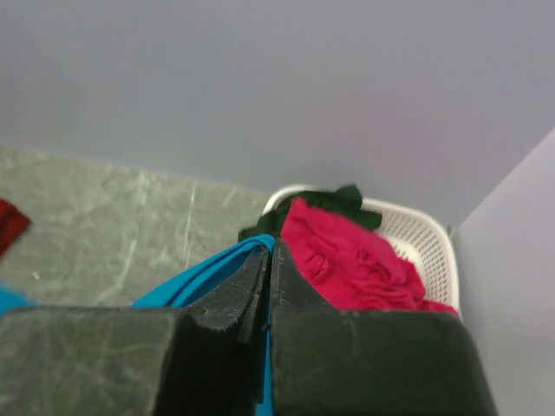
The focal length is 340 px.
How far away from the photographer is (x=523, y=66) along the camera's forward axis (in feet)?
1.555

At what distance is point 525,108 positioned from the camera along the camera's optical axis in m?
0.524

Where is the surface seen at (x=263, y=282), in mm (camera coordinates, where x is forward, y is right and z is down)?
(99, -6, 22)

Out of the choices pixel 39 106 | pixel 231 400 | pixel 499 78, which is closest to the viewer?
pixel 231 400

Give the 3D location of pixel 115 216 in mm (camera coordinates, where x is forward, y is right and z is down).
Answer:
(687, -342, 20)

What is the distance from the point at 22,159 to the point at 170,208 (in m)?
0.354

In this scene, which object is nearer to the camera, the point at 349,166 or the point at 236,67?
the point at 236,67

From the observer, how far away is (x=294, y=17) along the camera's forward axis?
0.467m

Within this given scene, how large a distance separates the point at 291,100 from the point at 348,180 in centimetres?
21.9

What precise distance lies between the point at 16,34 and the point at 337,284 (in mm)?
662

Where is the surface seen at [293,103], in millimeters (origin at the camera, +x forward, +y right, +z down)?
(578, 15, -175)

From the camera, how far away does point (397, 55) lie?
1.605ft

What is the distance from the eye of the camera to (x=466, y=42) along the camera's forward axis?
1.510 feet

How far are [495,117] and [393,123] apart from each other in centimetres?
15.9

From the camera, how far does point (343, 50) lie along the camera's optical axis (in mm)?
494

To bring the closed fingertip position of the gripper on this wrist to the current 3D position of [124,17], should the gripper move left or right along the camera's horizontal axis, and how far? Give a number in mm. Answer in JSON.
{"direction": "left", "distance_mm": 232}

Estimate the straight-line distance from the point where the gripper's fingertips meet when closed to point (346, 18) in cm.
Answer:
42.2

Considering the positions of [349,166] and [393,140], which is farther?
[349,166]

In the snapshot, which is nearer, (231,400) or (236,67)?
(231,400)

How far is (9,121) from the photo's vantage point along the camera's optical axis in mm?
708

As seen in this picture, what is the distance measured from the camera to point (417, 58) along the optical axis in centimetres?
48.7

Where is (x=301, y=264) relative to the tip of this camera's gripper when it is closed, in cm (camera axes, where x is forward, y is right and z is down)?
(43.3, 3.4, 8.1)

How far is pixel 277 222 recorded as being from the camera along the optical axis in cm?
63.3

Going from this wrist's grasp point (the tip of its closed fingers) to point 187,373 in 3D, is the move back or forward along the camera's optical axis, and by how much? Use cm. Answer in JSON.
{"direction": "back", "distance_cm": 11.2}

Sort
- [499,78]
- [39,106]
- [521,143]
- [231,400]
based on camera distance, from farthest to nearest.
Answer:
1. [39,106]
2. [521,143]
3. [499,78]
4. [231,400]

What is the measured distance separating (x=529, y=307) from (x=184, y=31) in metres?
0.670

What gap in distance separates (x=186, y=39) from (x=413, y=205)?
0.547 metres
